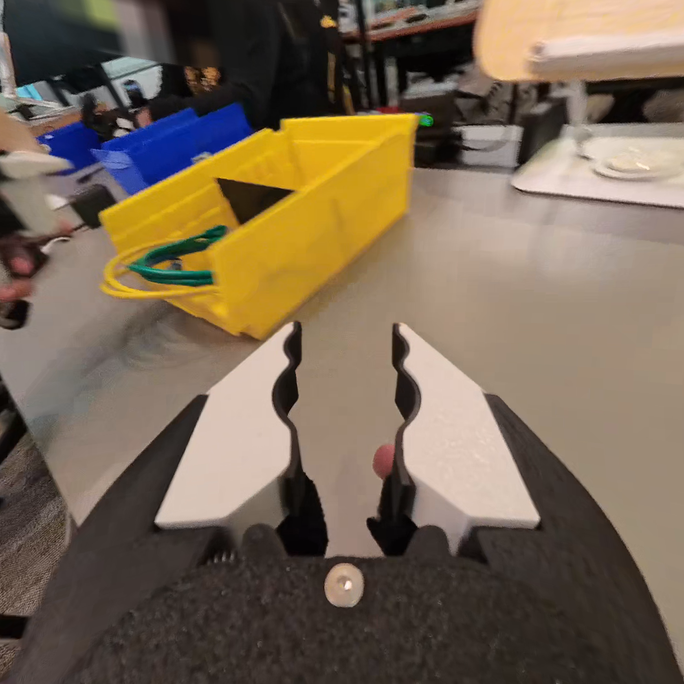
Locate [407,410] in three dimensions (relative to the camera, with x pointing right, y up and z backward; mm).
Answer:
(21, -23, -103)

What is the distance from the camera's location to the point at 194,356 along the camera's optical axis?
323mm

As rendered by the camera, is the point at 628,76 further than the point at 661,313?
Yes

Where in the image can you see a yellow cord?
(128, 291)

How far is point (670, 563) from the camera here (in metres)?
0.141

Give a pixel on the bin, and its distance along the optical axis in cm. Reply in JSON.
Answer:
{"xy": [319, 230], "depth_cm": 31.5}

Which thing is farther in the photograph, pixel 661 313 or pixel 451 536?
pixel 661 313

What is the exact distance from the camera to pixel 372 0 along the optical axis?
2.548 meters

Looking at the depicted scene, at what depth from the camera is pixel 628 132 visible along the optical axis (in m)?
0.458

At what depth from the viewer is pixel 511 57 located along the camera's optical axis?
0.336m

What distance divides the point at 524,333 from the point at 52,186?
1.441m

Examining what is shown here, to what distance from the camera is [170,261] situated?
0.395 meters

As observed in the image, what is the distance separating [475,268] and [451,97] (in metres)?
0.316

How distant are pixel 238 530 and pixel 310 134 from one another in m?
0.513

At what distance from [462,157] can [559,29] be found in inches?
8.44

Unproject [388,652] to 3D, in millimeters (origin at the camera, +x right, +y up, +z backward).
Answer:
(6, -41, -41)

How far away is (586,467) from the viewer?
0.581 feet

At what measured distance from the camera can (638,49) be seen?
260mm

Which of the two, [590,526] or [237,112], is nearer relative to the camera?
[590,526]
